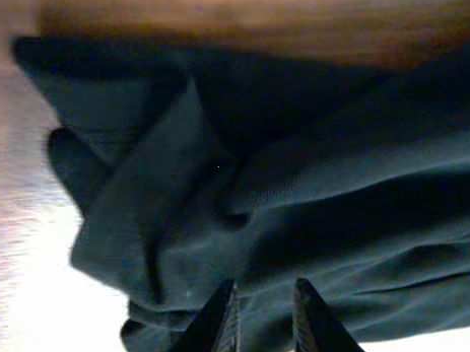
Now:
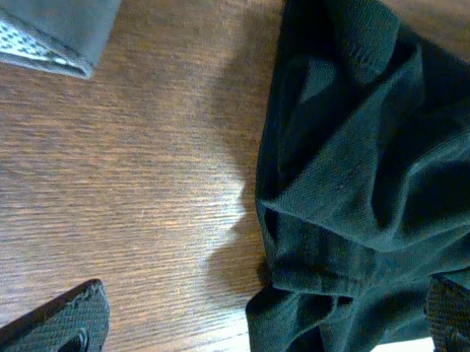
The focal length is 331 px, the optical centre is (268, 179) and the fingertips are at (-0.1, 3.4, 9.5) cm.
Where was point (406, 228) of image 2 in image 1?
[259, 276]
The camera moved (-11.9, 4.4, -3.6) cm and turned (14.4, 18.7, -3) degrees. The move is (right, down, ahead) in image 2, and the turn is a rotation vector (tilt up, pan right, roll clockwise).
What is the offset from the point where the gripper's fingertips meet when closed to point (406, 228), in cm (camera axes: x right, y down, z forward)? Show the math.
In image 1: (259, 276)
Lens distortion: small
Corrected for the turn = (259, 276) rotated by (-14.4, -18.7, 3) degrees = (128, 384)
Parallax in x = 128 - 406 = -278 px
Pixels from centre = 128 - 268 = -140 px
Depth = (focal length * move right - pixels from centre * move ahead) / parallax = (331 * (-11.9) - (-140) * (-3.6)) / (-278) = (-3938.9 - 504) / (-278) = -4442.9 / (-278) = 16.0 cm
Right of the camera = (x - centre x) * depth / focal length = (406 - 268) * 16.0 / 331 = 6.7 cm
Down from the camera = (y - centre y) * depth / focal length = (228 - 179) * 16.0 / 331 = 2.4 cm
Offset = (right, down, depth) - fingertips = (6.7, 2.4, 16.0) - (-0.1, 3.4, 9.5) = (6.8, -1.0, 6.5) cm
Between the fingers? no
